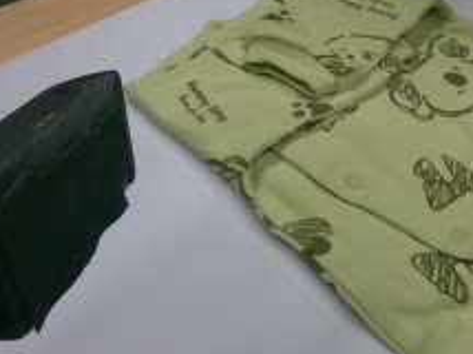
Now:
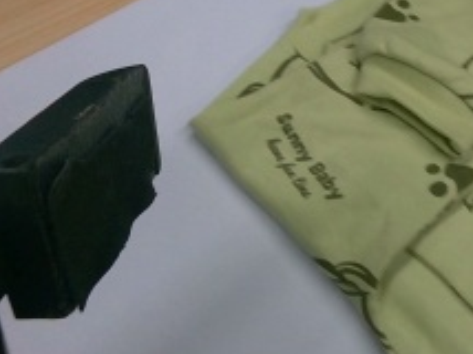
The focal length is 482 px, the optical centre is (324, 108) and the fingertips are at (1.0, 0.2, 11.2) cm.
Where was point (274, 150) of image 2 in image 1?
[184, 101]
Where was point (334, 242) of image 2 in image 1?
[221, 146]
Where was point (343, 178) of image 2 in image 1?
[229, 110]
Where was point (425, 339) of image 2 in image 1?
[287, 207]
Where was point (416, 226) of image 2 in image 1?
[279, 133]
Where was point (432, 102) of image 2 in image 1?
[296, 63]
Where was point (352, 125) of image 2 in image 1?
[241, 83]
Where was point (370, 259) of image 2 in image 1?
[243, 151]
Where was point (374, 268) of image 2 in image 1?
[246, 155]
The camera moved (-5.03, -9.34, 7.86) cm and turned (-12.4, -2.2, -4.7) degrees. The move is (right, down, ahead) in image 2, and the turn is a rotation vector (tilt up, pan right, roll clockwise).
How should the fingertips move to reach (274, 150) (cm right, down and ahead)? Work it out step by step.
Match in image 1: (184, 101)
Lens distortion: small
With the camera's turn undone = (184, 101) rotated by (12.4, 2.2, 4.7) degrees = (205, -16)
Parallax in y = -16 - 150 = -166 px
Pixels from centre = -16 - 108 = -124 px
Depth = (focal length * move down - pixels from centre * move ahead) / parallax = (482 * (-9.34) - (-124) * 7.86) / (-166) = (-4501.88 - (-974.64)) / (-166) = -3527.24 / (-166) = 21.2 cm
Right of the camera = (x - centre x) * depth / focal length = (274 - 324) * 21.2 / 482 = -2.2 cm
Down from the camera = (y - centre y) * depth / focal length = (150 - 108) * 21.2 / 482 = 1.8 cm
Offset = (right, down, depth) - fingertips = (-2.2, 1.8, 21.2) - (1.0, 0.2, 11.2) = (-3.2, 1.6, 10.0) cm
Between the fingers? no
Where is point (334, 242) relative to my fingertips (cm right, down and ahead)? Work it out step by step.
Match in image 1: (221, 146)
Lens distortion: small
With the camera's turn undone = (221, 146) rotated by (12.4, 2.2, 4.7) degrees = (241, 34)
Parallax in y = 34 - 242 = -208 px
Pixels from centre = 34 - 108 = -74 px
Depth = (focal length * move down - pixels from centre * move ahead) / parallax = (482 * (-9.34) - (-74) * 7.86) / (-208) = (-4501.88 - (-581.64)) / (-208) = -3920.24 / (-208) = 18.8 cm
Right of the camera = (x - centre x) * depth / focal length = (334 - 324) * 18.8 / 482 = 0.4 cm
Down from the camera = (y - centre y) * depth / focal length = (242 - 108) * 18.8 / 482 = 5.2 cm
Offset = (right, down, depth) - fingertips = (0.4, 5.2, 18.8) - (1.0, 0.2, 11.2) = (-0.6, 5.0, 7.6) cm
Between the fingers? no
